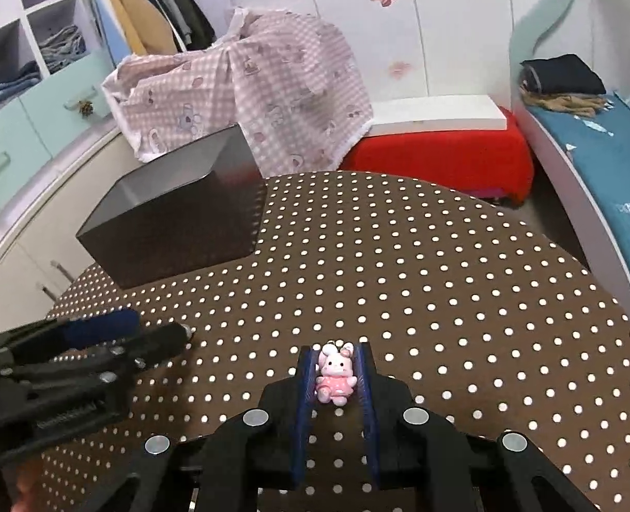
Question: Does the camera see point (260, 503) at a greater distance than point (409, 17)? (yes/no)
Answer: No

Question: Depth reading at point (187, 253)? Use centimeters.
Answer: 22.4 centimetres

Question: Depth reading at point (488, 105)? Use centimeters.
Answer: 103.3 centimetres

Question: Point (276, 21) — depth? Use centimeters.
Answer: 93.4 centimetres

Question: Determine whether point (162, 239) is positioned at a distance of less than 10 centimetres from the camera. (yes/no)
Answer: No

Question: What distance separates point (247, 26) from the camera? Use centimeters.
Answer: 103.9 centimetres

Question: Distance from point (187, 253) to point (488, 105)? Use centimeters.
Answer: 127.3 centimetres

